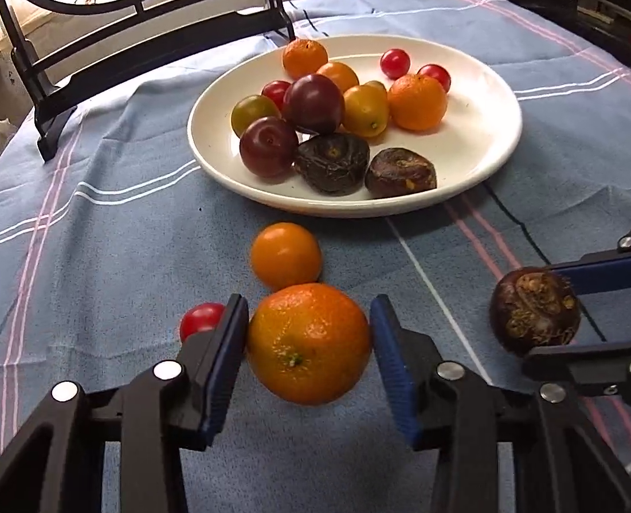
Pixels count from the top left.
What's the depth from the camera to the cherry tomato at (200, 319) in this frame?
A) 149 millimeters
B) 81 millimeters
A
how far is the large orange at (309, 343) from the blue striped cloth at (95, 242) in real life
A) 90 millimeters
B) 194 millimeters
B
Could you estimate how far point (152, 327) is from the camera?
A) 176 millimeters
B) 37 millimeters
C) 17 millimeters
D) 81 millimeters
A
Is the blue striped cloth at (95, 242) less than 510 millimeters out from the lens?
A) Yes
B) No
A
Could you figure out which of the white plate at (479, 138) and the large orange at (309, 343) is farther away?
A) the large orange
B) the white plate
B
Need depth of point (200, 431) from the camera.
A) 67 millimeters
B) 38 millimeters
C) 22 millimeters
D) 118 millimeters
A
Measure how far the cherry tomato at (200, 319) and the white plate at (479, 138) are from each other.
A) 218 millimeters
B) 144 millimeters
A
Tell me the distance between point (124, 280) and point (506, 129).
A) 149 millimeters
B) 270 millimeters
B
